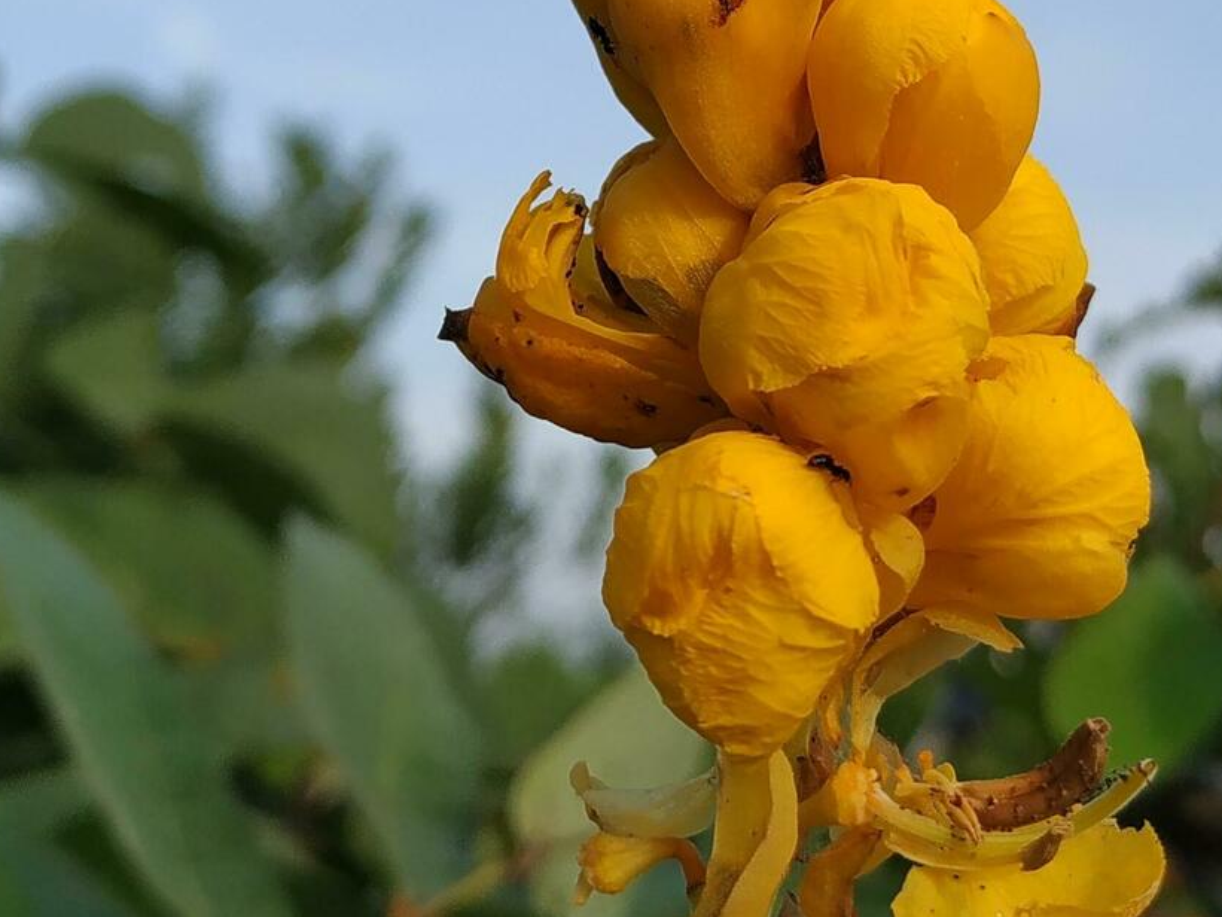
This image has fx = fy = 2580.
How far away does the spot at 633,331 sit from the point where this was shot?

169 mm

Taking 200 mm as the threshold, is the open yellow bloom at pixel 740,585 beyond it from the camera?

nope

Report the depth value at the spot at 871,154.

167 mm

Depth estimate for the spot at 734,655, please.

152 mm

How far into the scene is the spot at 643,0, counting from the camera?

166 mm

